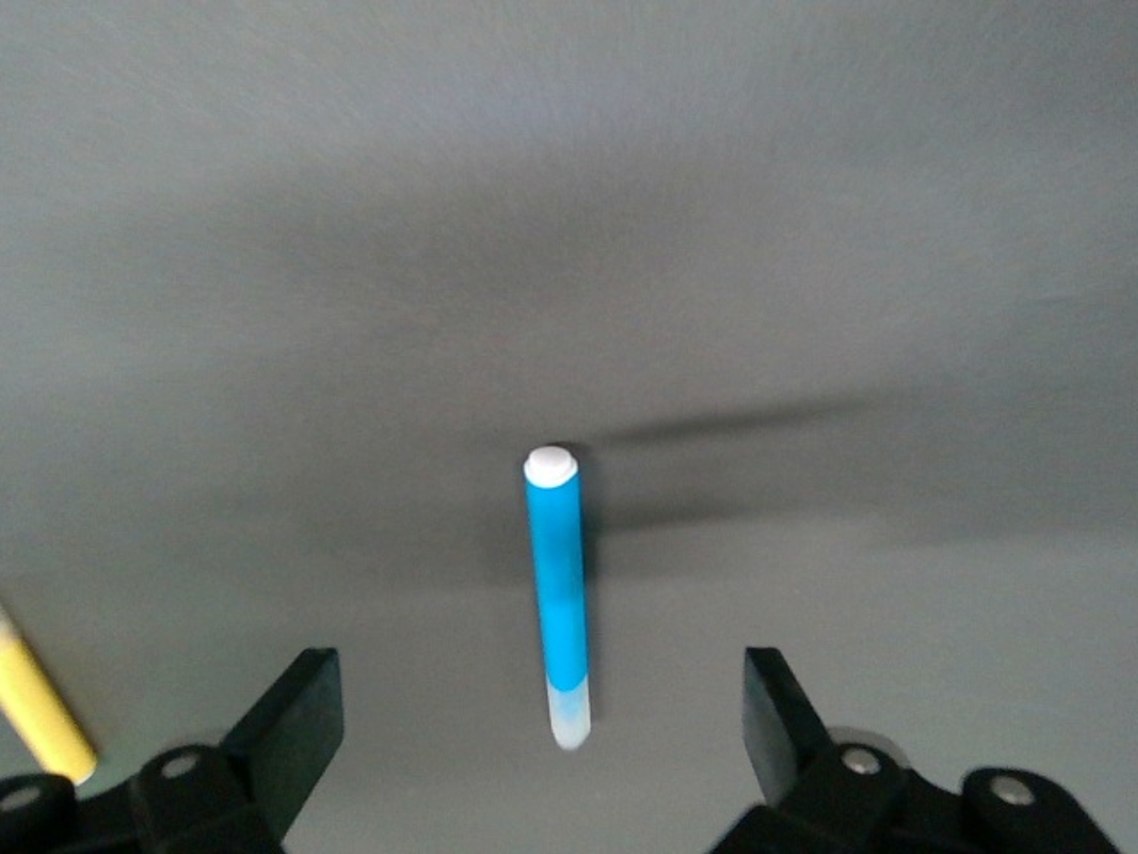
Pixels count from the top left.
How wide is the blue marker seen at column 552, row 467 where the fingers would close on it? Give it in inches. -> 0.6 in
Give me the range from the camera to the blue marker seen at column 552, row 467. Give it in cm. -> 19.2 cm
